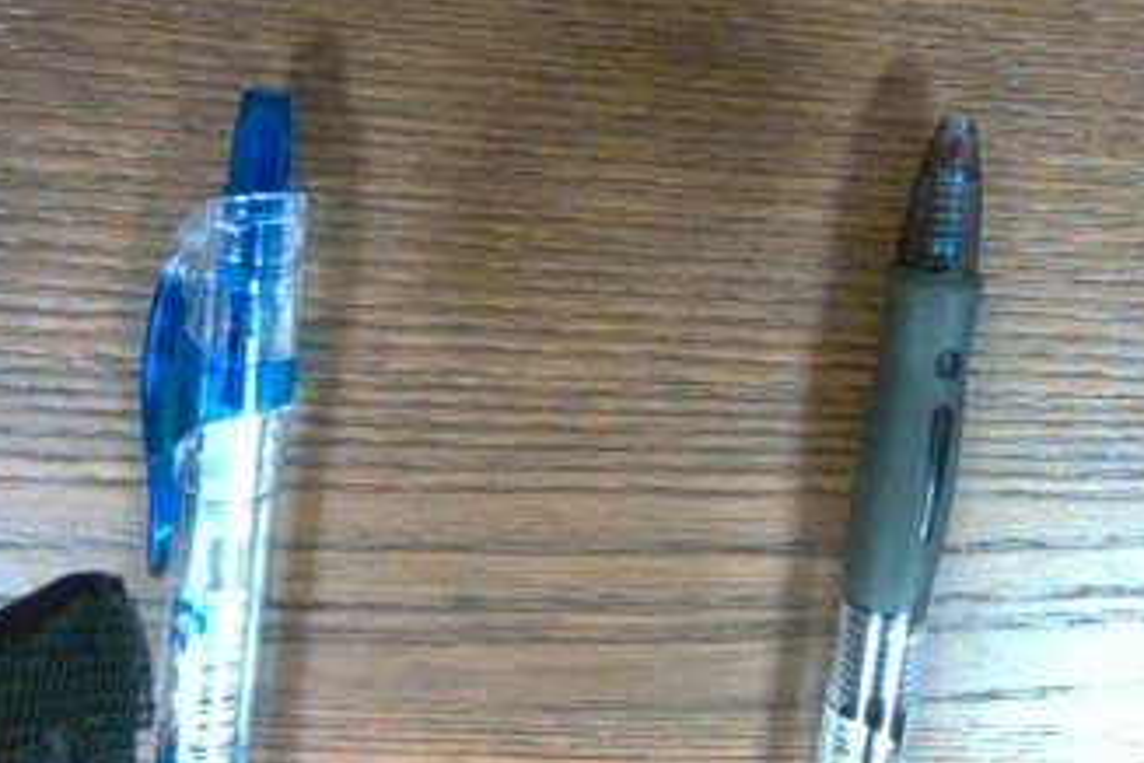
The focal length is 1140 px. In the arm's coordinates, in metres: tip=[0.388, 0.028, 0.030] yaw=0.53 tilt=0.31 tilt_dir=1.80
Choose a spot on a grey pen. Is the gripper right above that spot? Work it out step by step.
Grey pen: at (921, 421)
Spot straight below the gripper: (673, 460)
Offset right in the picture ≈ 0.027 m
Offset up in the picture ≈ 0.008 m
Picture right, in the arm's axes = (cos(yaw), sin(yaw)) = (cos(0.53), sin(0.53)) = (0.863, 0.506)
Picture up, in the arm's axes = (-sin(yaw), cos(yaw)) = (-0.506, 0.863)
Move = offset right · picture right + offset up · picture up = 0.027 · (0.863, 0.506) + 0.008 · (-0.506, 0.863) = (0.019, 0.021) m
New position = tip + move = (0.388, 0.028) + (0.019, 0.021) = (0.407, 0.049) m
Length of the move = √(0.019² + 0.021²) = 0.028 m
Lined up (within 0.02 m)? 0.028 ≥ 0.02, so no
